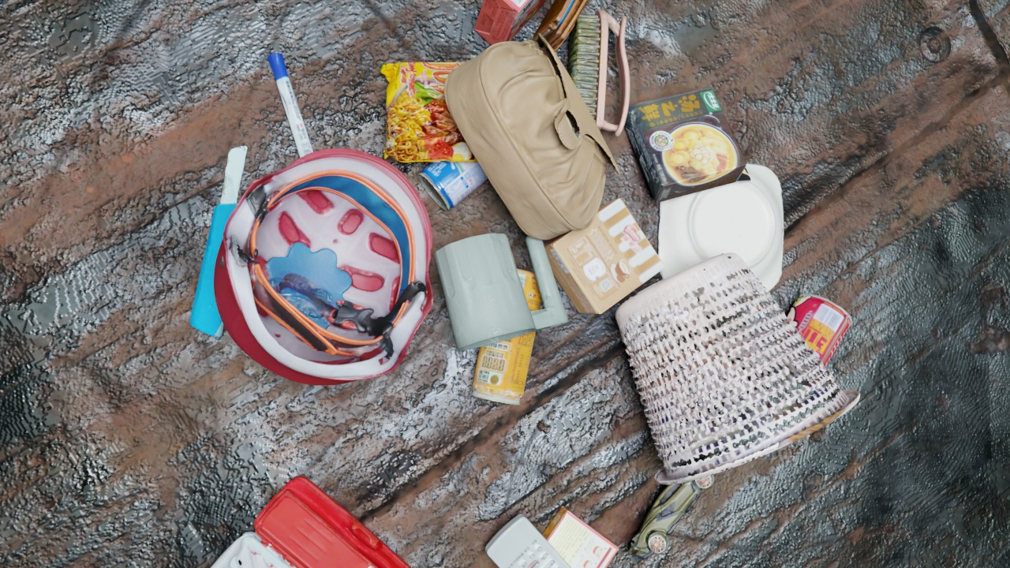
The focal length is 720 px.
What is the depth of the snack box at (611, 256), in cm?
81.7
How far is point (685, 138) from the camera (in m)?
0.816
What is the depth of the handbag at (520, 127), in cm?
73.8
